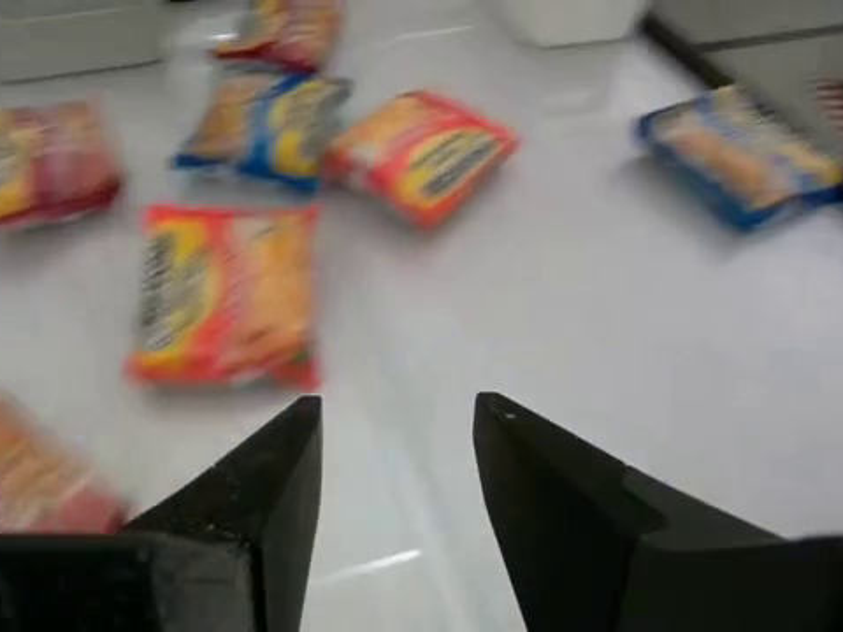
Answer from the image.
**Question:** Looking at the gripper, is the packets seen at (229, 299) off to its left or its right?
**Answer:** left

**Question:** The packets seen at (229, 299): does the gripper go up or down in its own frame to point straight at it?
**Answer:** down

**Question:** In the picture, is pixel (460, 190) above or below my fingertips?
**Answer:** above

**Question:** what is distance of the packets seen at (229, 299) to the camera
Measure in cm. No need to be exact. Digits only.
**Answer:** 36

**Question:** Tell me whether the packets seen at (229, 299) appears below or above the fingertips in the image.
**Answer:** above

